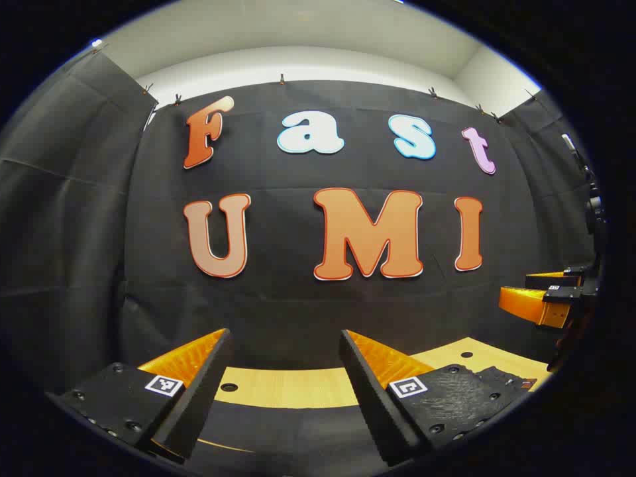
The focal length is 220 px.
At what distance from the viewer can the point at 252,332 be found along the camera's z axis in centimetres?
66.7

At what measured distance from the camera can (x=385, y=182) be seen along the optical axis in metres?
0.69

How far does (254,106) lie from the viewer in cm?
71.1

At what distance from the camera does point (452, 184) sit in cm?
72.3

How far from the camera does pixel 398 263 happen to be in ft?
2.20

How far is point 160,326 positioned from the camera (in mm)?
628

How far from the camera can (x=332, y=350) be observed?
67.2 cm

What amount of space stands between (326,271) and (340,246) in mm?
99

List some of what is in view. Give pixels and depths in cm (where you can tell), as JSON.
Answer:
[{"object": "wooden table", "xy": [293, 387], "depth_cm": 49.5}, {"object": "dark stand", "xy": [592, 205]}, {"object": "dark fabric", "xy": [274, 434]}]

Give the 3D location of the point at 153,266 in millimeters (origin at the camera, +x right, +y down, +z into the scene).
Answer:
(-647, 127, 649)

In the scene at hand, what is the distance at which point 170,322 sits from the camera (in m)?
0.64

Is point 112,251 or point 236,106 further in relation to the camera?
point 236,106

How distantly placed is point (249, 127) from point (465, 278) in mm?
1115

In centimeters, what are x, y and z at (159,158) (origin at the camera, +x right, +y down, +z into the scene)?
(-67.6, -41.2, 67.8)

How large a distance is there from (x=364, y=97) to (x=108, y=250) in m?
1.29

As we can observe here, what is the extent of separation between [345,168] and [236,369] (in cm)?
88.4
